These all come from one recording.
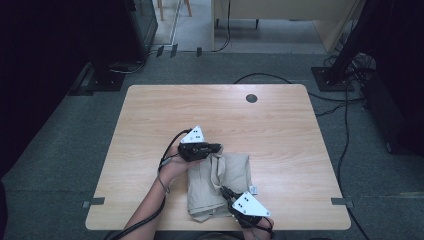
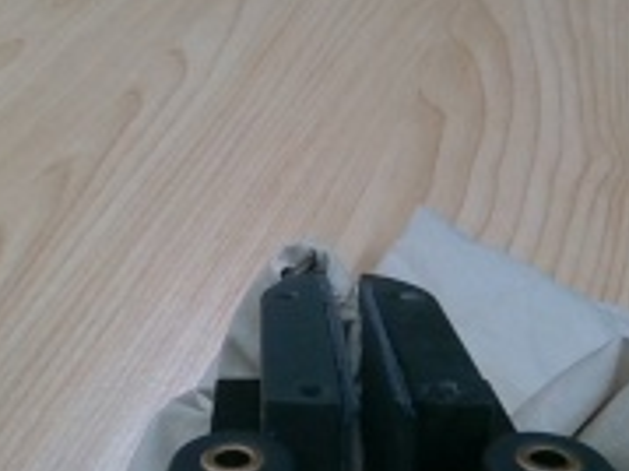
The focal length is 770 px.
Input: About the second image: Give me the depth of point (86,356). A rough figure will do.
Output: 19 cm
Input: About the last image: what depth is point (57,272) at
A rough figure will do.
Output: 21 cm
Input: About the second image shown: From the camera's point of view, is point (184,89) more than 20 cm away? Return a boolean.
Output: true
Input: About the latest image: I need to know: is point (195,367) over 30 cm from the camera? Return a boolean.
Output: false
